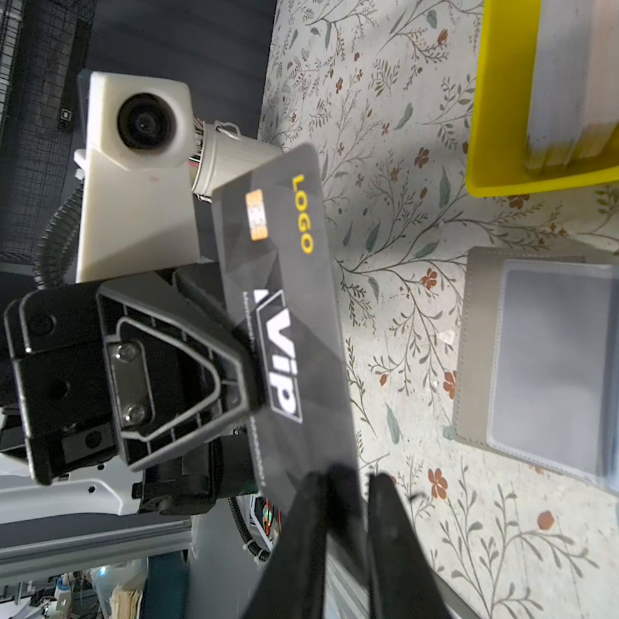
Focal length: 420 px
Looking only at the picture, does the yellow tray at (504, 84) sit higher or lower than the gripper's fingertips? higher
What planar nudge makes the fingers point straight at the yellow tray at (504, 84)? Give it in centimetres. 9.5 cm right / 6.0 cm up
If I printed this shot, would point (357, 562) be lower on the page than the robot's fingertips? yes
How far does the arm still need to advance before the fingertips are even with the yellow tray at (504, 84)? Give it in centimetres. approx. 20.6 cm
